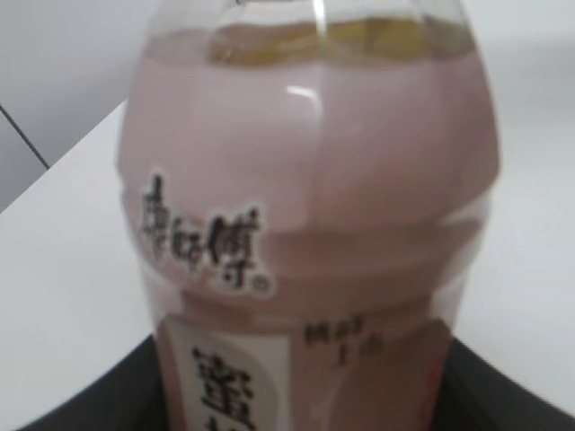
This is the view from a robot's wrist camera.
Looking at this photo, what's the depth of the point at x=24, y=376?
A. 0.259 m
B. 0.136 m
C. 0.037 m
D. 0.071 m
A

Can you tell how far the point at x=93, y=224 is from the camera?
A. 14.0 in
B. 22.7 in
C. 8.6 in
A

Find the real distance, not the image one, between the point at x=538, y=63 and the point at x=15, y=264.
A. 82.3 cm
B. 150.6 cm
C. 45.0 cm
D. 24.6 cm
C

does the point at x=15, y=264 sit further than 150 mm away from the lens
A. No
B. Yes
B

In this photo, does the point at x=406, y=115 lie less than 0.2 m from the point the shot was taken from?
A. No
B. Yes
A

